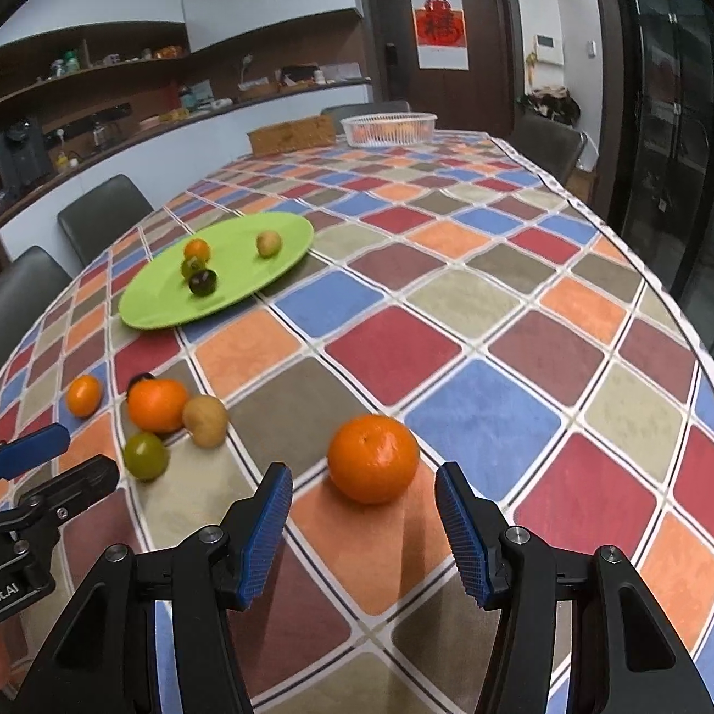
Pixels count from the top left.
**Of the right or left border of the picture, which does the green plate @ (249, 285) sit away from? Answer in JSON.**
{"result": "right"}

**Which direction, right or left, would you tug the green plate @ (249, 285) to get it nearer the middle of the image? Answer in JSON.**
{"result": "right"}

